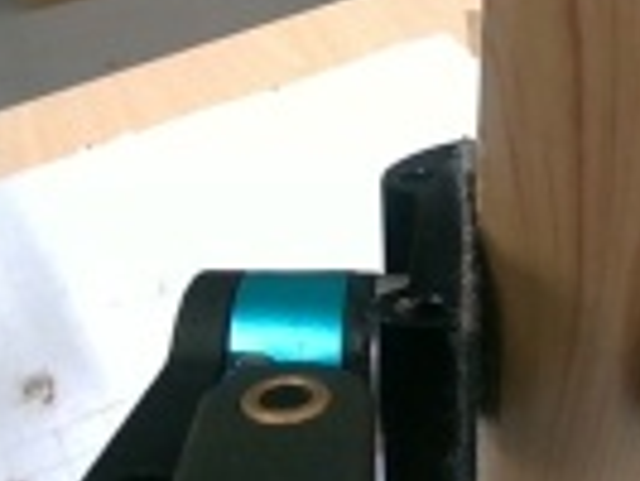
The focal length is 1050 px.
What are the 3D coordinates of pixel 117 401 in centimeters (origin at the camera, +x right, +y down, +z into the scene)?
(-9.8, 8.0, 54.4)

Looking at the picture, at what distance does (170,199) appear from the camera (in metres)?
0.650

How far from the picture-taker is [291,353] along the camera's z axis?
0.268ft

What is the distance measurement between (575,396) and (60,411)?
1.572 ft

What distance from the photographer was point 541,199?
8.4 centimetres

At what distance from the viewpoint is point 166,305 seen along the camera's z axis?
23.13 inches

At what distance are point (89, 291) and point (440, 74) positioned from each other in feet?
0.906

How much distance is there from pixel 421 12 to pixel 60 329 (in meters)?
0.371

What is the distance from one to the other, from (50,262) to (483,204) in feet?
1.830

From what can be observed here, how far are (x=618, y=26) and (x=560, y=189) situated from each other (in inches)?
0.58

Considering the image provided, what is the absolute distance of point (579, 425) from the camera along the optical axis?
3.80 inches

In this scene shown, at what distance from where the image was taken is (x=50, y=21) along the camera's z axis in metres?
2.012

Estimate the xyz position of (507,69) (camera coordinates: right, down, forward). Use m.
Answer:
(0.015, -0.013, 0.081)

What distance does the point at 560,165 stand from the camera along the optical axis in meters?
0.082

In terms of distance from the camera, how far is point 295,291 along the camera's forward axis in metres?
0.086

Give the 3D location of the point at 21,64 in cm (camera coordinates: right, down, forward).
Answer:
(-51.6, -31.2, 191.6)

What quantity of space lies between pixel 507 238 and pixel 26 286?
0.551m

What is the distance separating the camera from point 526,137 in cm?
8.2
